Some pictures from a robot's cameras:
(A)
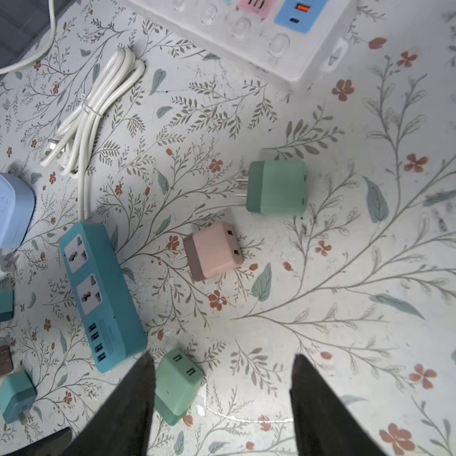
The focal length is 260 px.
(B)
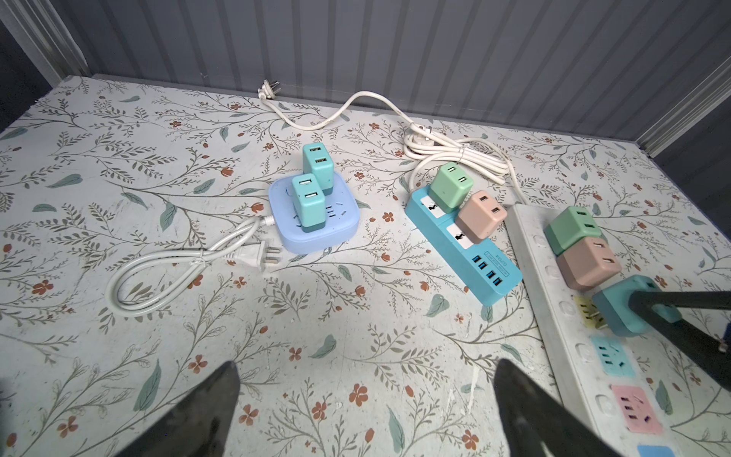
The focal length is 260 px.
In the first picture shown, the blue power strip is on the left.
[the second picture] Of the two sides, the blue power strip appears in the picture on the right.
